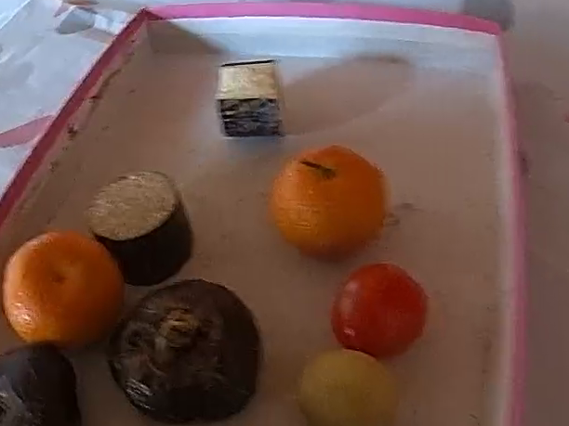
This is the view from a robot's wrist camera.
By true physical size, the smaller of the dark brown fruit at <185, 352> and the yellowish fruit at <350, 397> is the yellowish fruit.
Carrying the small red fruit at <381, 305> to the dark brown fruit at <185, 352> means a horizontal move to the left in the frame.
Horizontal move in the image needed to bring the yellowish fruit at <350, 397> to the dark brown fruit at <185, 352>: left.
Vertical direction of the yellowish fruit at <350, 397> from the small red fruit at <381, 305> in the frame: down
